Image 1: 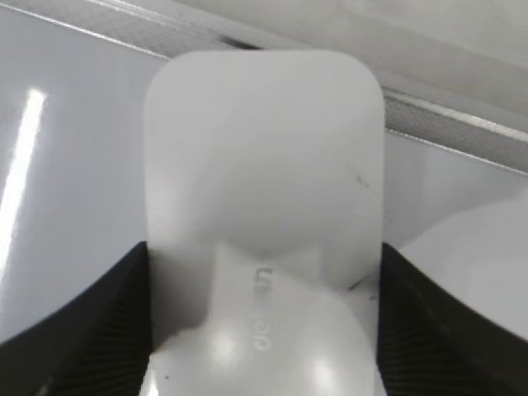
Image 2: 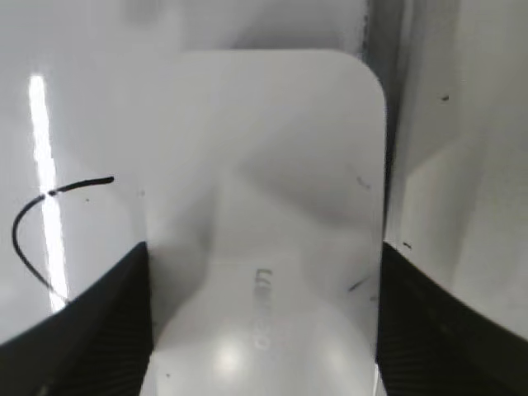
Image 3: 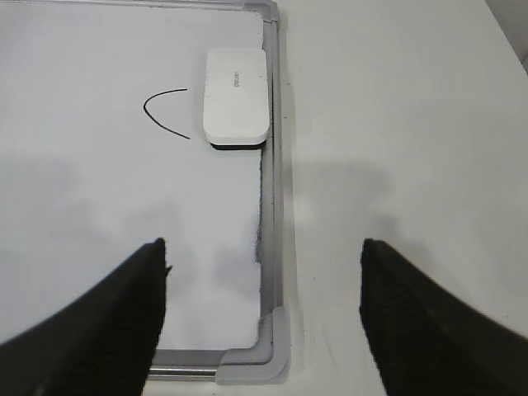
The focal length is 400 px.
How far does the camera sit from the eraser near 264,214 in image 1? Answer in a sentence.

That's 4 inches.

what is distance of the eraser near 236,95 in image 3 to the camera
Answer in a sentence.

It's roughly 15 inches from the lens.

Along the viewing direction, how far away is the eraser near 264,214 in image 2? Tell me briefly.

About 4 inches.

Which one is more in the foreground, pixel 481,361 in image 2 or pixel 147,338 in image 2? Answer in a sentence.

Pixel 481,361 in image 2 is closer to the camera.

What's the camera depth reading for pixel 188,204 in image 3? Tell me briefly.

14 inches.

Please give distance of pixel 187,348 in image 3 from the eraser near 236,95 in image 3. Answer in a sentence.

They're about 9 inches apart.

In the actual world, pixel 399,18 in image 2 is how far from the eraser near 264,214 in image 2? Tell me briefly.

Roughly 3 inches.

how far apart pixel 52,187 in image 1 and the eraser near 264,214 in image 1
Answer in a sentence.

It's about 3 inches.

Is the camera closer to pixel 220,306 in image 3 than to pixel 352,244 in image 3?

Yes

